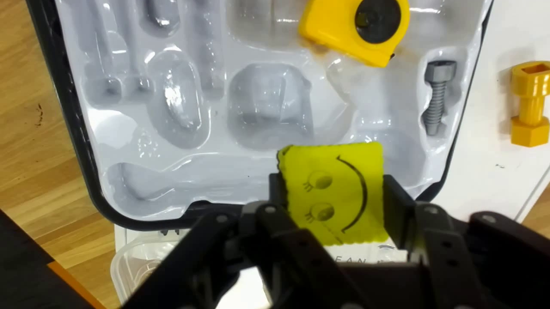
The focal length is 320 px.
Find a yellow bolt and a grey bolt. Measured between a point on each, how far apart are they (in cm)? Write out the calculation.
Yellow bolt: at (531, 105), depth ≈ 26.3 cm
Grey bolt: at (437, 97), depth ≈ 21.7 cm
Offset in the image plane ≈ 10.2 cm
Depth offset = 26.3 − 21.7 = 4.6 cm
Straight-line distance = √(offset in the image plane² + depth offset²) = √(10.2² + 4.6²) = 11.2 cm
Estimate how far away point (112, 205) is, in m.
0.247
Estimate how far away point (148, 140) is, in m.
0.227
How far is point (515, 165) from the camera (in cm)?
31.7
